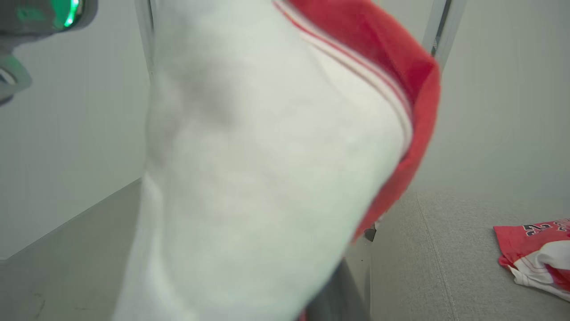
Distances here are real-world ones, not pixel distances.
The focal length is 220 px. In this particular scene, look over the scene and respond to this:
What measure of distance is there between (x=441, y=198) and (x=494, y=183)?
0.51 m

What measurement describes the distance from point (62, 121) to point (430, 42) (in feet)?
3.56

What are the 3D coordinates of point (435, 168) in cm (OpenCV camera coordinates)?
(53.8, 2.9, 76.9)

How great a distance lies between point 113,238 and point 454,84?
1.20 m

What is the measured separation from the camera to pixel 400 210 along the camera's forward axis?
1.504ft

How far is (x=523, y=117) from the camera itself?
24.55 inches

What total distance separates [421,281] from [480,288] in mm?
68

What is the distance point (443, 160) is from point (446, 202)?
1.414ft

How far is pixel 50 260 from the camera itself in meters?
0.63

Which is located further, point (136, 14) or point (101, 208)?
point (101, 208)

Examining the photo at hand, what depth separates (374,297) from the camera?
16.73 inches

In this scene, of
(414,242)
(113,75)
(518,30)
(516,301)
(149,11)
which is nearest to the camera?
(516,301)

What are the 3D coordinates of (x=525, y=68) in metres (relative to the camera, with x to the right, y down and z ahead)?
(0.678, -0.258, 0.576)

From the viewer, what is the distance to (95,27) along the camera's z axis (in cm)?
60.8

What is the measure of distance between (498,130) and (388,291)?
65.6 cm

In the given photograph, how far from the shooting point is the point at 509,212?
14.45 inches

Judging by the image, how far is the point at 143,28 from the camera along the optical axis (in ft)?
2.48

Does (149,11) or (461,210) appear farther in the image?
(149,11)

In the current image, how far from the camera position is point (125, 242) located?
2.297 feet

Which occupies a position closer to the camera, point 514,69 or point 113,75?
point 514,69

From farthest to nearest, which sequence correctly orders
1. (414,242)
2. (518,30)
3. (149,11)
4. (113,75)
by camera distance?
1. (149,11)
2. (113,75)
3. (518,30)
4. (414,242)

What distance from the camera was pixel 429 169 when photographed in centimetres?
77.8

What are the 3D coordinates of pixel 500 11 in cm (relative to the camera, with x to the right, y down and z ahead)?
(57.6, -39.8, 54.4)
